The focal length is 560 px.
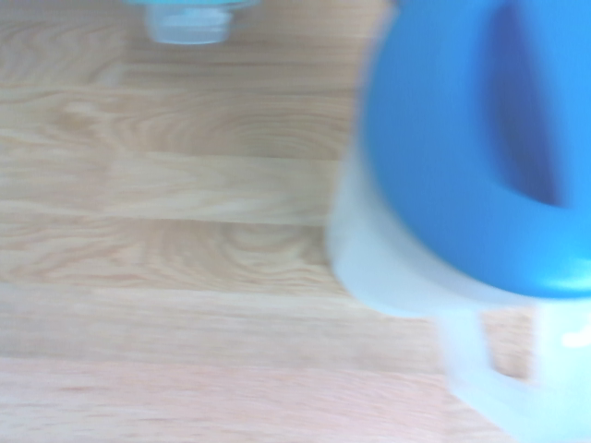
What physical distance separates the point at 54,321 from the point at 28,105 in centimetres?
16.2

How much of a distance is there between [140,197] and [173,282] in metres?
0.067

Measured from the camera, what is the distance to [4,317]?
1.290 ft

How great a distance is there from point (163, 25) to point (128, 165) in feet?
0.341

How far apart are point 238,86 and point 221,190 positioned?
0.083 m

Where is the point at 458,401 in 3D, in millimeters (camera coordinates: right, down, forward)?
(112, 129, 391)

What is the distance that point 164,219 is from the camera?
40.9cm

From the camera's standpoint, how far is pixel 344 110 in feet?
1.409

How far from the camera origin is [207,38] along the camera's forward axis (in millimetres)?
388

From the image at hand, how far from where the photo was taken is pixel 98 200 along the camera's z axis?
0.410 meters

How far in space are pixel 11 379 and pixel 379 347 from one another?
0.254 m

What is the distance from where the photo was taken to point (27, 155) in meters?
0.416

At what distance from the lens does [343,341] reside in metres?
0.396

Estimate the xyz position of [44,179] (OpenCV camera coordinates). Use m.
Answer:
(-0.184, -0.027, 0.412)

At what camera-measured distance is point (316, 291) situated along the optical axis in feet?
1.321

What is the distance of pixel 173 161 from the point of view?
41.7 centimetres

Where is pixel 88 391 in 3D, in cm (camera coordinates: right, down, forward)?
(-14.2, 12.0, 38.5)

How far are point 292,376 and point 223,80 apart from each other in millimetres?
226
